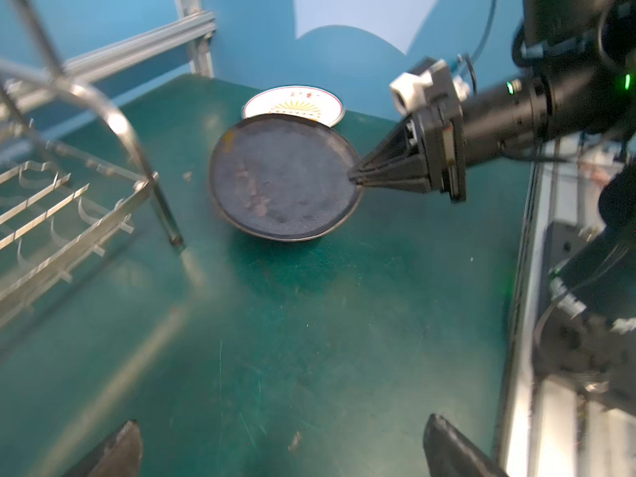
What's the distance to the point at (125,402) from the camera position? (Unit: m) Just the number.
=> 0.195
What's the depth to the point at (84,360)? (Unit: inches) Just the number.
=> 8.3
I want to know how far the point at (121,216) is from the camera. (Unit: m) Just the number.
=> 0.217
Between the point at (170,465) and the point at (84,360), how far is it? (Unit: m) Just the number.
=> 0.118
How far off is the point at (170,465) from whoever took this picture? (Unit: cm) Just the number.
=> 17.4
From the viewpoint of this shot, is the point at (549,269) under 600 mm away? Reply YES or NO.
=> YES
